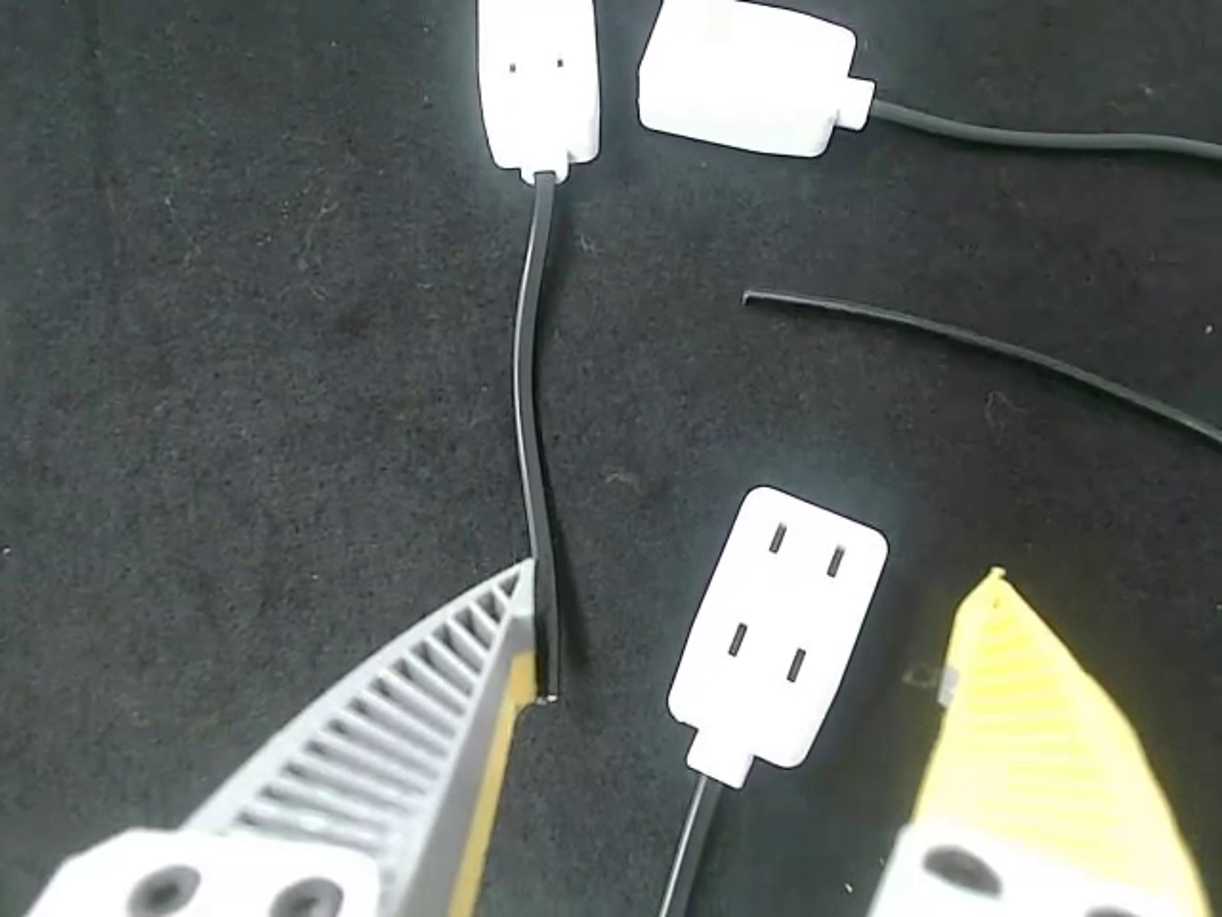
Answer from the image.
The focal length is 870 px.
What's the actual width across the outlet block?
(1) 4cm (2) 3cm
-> 2
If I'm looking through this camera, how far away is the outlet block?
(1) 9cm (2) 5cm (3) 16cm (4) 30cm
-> 3
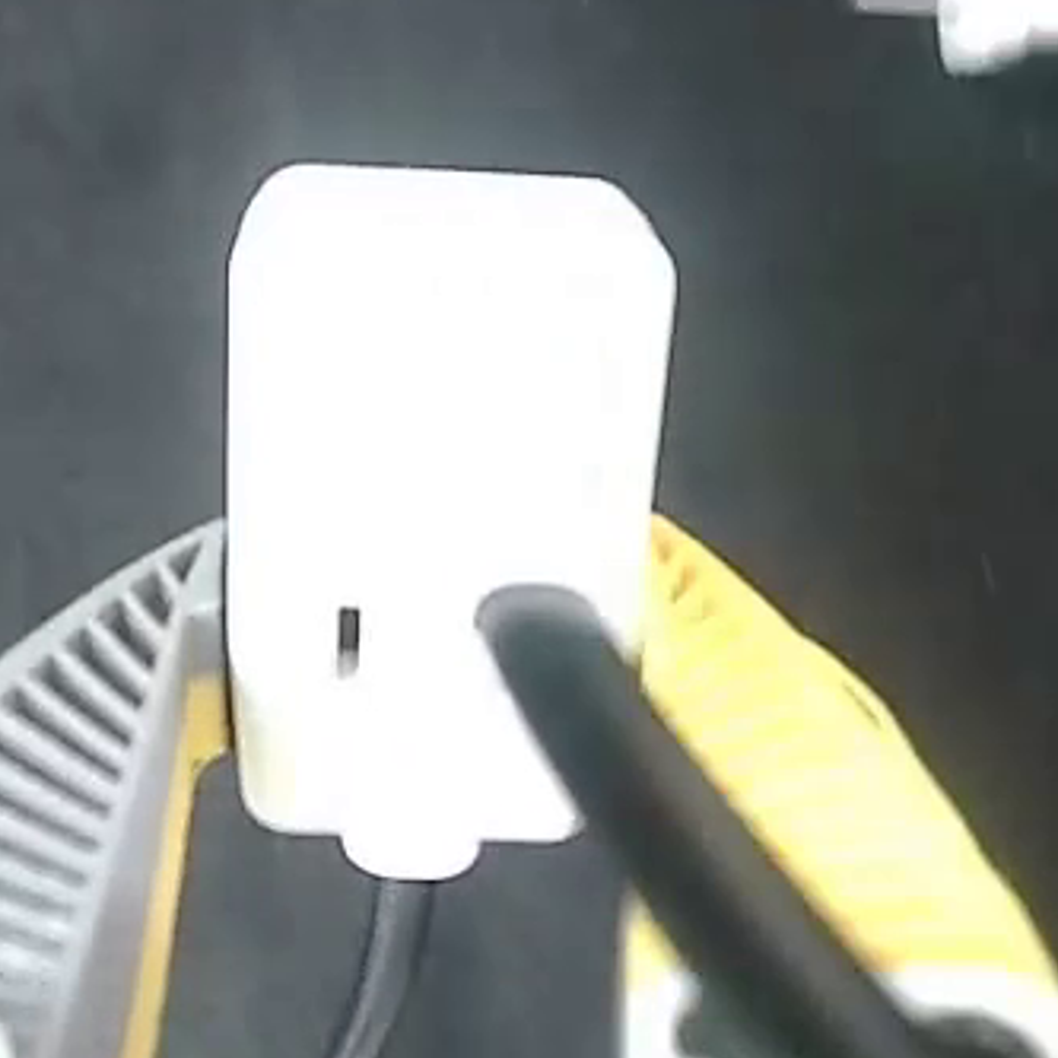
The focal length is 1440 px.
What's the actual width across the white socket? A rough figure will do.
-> 3cm
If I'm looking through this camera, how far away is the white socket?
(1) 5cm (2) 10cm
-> 2
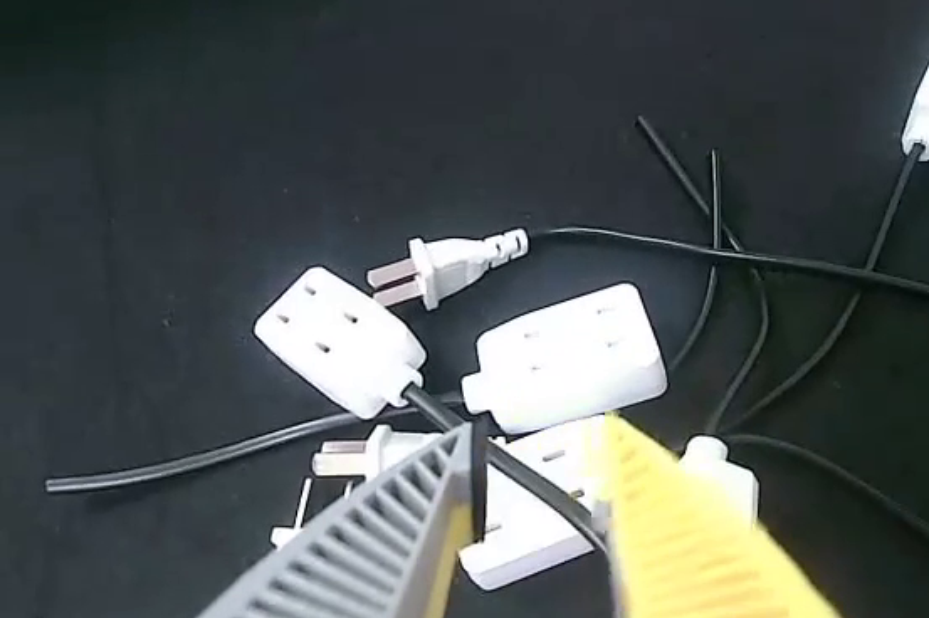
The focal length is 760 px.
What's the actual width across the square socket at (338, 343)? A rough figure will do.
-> 3cm
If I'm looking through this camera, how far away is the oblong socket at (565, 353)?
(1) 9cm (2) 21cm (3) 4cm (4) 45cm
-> 2
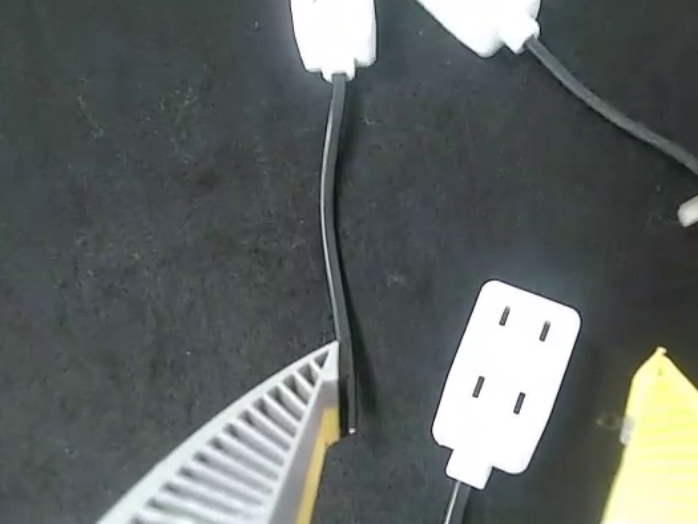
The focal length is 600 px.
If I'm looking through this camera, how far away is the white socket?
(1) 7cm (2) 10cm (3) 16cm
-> 3
